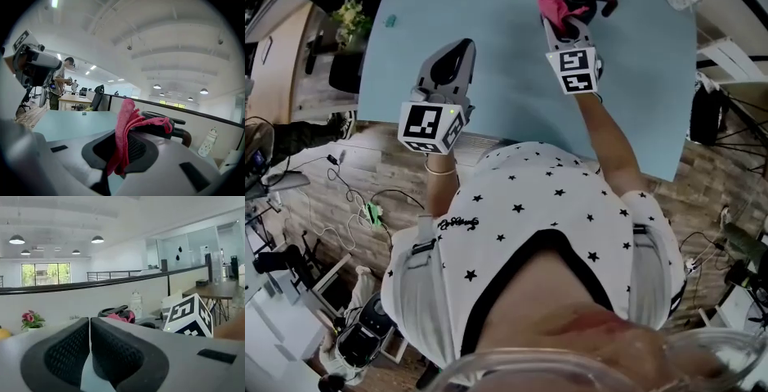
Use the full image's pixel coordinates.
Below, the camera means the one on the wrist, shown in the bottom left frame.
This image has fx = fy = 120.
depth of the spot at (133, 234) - 15 feet
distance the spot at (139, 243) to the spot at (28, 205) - 15 feet
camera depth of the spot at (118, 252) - 18 feet
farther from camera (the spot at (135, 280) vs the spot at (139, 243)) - The spot at (139, 243)
